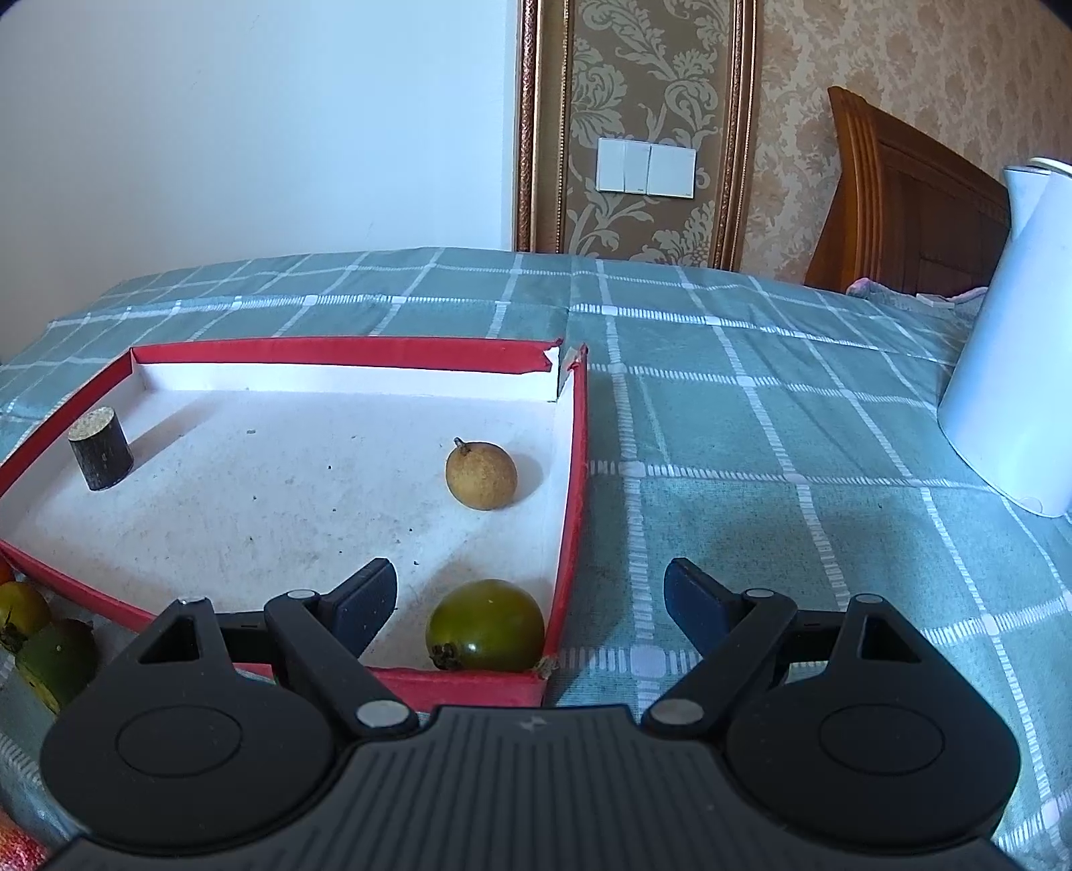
Prompt: will need to grip the small brown round fruit seen at x=482, y=473, how wide is it
Answer in mm. Format: JSON
Response: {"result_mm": 29}

Prompt: Not the pixel distance, the real one: how far is the green tomato seen at x=486, y=624 from the small brown round fruit seen at x=482, y=473? Answer in mm. Format: JSON
Response: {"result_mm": 74}

